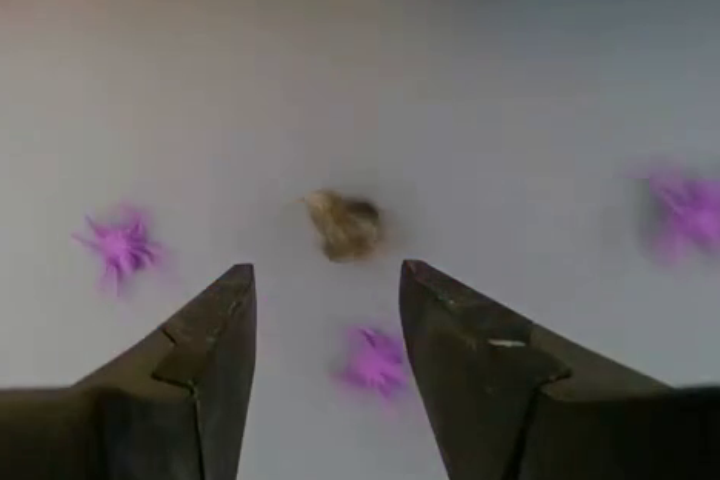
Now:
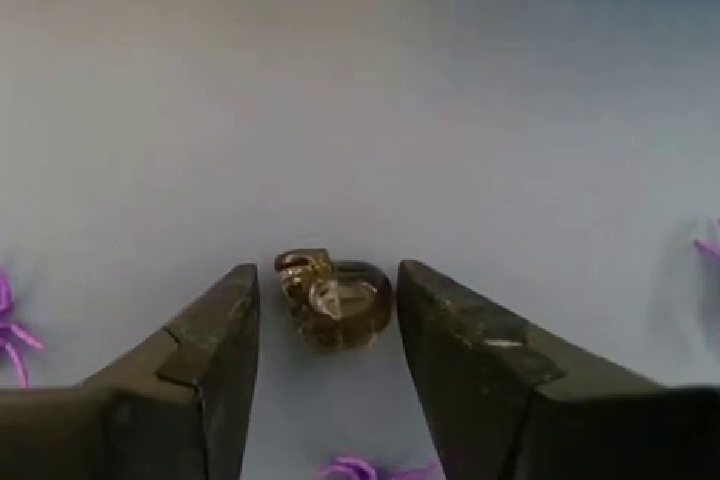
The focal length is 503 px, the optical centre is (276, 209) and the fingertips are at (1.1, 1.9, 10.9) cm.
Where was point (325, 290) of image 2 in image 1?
[334, 219]
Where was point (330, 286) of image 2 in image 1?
[337, 217]
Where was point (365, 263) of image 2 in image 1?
[367, 201]
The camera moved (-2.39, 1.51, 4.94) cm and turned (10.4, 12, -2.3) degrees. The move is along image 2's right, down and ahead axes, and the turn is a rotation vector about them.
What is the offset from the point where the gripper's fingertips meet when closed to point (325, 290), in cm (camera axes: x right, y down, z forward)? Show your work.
Same point in image 1: (334, 219)
Lens distortion: small
With the camera's turn undone = (334, 219) rotated by (-10.4, -12, 2.3) degrees = (226, 312)
Shift in x = 226 − 325 = -99 px
Pixels from centre = 226 − 276 = -50 px
Depth = (focal length × move right − pixels from centre × move ahead) / shift = (503 × (-2.39) − (-50) × 4.94) / (-99) = (-1202.17 − (-247)) / (-99) = -955.17 / (-99) = 9.6 cm
Right of the camera = (x − centre x) × depth / focal length = (325 − 276) × 9.6 / 503 = 0.9 cm
Down from the camera = (y − centre y) × depth / focal length = (290 − 209) × 9.6 / 503 = 1.5 cm
From the fingertips = (right, down, depth) − fingertips = (0.9, 1.5, 9.6) − (1.1, 1.9, 10.9) = (-0.2, -0.4, -1.3) cm
Would closing now pinch that exact spot? yes
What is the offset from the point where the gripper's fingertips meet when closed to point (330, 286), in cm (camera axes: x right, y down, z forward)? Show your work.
Same point in image 1: (337, 217)
Lens distortion: small
With the camera's turn undone = (337, 217) rotated by (-10.4, -12, 2.3) degrees = (229, 310)
Shift in x = 229 − 330 = -101 px
Pixels from centre = 229 − 276 = -47 px
Depth = (focal length × move right − pixels from centre × move ahead) / shift = (503 × (-2.39) − (-47) × 4.94) / (-101) = (-1202.17 − (-232.18)) / (-101) = -969.99 / (-101) = 9.6 cm
Right of the camera = (x − centre x) × depth / focal length = (330 − 276) × 9.6 / 503 = 1.0 cm
Down from the camera = (y − centre y) × depth / focal length = (286 − 209) × 9.6 / 503 = 1.5 cm
From the fingertips = (right, down, depth) − fingertips = (1.0, 1.5, 9.6) − (1.1, 1.9, 10.9) = (-0.1, -0.4, -1.3) cm
Would closing now pinch that exact spot? yes
